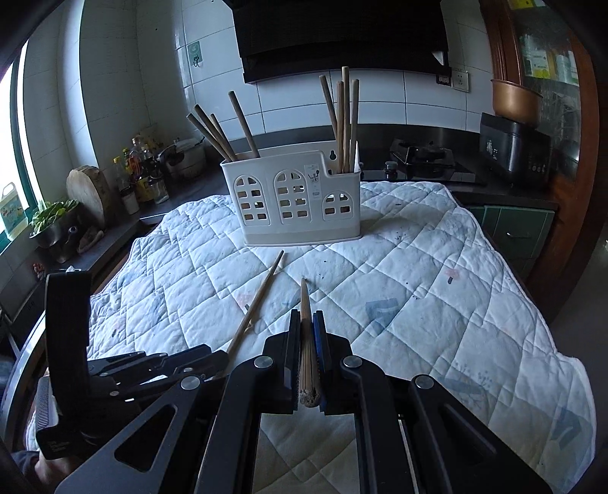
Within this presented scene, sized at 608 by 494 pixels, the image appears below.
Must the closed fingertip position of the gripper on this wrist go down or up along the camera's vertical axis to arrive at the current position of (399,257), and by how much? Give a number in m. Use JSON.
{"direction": "up", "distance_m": 0.038}

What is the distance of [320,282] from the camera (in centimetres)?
29.1

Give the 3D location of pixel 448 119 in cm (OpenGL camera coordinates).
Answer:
(68.7, 65.5, -80.2)

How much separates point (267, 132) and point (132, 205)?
0.685 metres

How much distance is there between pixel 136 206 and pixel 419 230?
0.981 meters

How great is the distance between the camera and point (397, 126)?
33.86 inches

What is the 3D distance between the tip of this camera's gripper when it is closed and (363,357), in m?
0.106

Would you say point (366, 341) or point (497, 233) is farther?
point (497, 233)

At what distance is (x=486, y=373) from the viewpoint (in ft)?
0.495

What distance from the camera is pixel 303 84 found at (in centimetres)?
81.8

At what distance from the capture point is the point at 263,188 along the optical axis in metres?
0.312

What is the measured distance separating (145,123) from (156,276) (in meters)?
1.118

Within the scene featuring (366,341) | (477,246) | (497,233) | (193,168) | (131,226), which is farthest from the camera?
(193,168)

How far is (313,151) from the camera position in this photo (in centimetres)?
27.2

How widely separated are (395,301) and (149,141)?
130.5 cm

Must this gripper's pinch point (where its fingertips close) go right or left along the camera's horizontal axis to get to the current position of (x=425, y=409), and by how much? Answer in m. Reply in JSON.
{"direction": "right", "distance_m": 0.033}

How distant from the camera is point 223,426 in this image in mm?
45

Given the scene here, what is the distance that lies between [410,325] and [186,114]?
4.204 feet

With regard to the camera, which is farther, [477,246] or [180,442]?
[477,246]

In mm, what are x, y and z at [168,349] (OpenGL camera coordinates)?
(-158, -107, -227)

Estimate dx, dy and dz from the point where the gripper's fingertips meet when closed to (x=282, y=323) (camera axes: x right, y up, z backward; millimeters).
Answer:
(-23, -34, -119)

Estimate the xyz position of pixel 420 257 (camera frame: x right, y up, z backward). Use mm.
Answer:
(165, 2, -299)

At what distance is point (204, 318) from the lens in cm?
26.4

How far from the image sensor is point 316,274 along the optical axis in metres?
0.304

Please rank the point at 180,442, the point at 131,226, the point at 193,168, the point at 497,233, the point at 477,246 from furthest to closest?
the point at 193,168
the point at 131,226
the point at 497,233
the point at 477,246
the point at 180,442

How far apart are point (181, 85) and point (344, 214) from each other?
1157mm

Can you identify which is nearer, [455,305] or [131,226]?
[455,305]
